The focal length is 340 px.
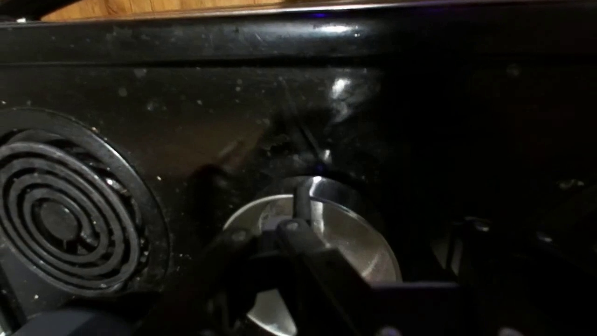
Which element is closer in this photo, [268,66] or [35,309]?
[268,66]

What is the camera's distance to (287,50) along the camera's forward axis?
0.191 metres

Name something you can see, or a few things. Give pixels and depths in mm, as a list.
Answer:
- bare coil burner (60, 219): 285 mm
- silver bowl (359, 233): 183 mm

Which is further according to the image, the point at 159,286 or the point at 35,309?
the point at 35,309

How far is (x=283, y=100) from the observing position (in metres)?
0.205

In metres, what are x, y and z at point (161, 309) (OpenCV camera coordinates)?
(-0.034, 0.035, 0.084)

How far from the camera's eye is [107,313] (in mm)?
309

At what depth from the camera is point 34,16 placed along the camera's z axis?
0.886 feet

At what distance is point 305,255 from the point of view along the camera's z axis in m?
0.100

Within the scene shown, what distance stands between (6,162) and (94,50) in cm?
13.4

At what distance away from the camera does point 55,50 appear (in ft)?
0.741

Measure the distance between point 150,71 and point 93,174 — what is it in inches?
3.72

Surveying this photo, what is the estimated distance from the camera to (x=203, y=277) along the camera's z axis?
0.104 metres

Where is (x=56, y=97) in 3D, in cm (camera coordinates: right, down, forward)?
(-17.4, -5.1, 24.4)

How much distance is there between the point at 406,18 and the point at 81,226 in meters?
0.288

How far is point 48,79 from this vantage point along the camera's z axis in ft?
0.782

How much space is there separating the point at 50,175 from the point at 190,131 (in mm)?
128

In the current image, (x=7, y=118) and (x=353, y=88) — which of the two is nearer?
(x=353, y=88)
